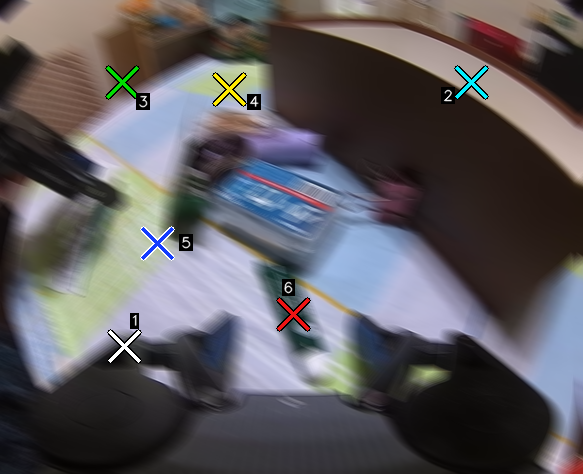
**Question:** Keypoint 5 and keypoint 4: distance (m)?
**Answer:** 0.297 m

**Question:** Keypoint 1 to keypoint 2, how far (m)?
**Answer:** 0.444 m

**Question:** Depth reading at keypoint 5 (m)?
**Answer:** 0.203 m

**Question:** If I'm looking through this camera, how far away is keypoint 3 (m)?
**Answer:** 0.860 m

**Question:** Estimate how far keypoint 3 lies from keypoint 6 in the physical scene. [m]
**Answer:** 1.295 m

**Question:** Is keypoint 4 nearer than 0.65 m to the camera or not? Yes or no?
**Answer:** yes

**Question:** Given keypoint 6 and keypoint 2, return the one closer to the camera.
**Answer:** keypoint 6

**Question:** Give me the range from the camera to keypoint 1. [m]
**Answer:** 0.076 m

